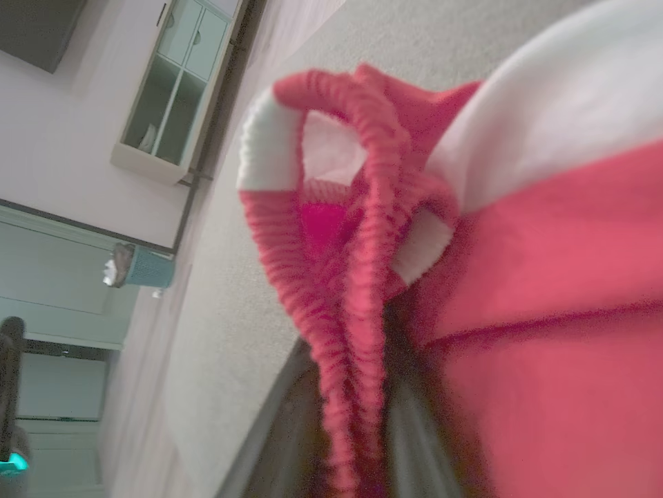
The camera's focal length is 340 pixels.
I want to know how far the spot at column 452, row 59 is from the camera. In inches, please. The spot at column 452, row 59 sits about 6.0in away.
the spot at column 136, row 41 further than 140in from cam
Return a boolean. False
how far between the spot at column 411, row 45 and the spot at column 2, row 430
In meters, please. 0.302m
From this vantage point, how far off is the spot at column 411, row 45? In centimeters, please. 18.6cm.
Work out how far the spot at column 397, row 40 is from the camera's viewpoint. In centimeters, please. Looks like 20.3cm.
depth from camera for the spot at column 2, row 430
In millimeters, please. 176mm from the camera.
